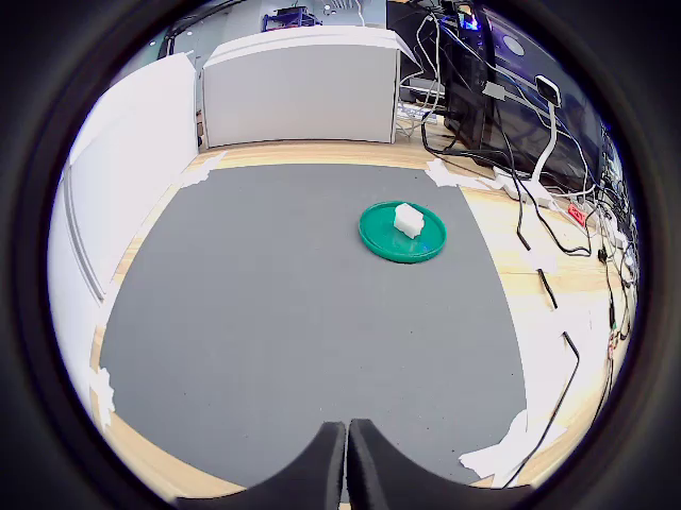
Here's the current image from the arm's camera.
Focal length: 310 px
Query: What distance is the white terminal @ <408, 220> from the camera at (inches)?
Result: 10.8
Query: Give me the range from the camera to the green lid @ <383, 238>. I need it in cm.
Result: 28.0
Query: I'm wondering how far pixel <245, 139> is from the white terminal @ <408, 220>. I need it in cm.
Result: 34.7
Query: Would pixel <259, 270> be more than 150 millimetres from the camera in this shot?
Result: yes
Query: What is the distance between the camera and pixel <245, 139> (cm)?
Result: 46.1
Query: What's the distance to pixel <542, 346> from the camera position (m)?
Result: 0.192
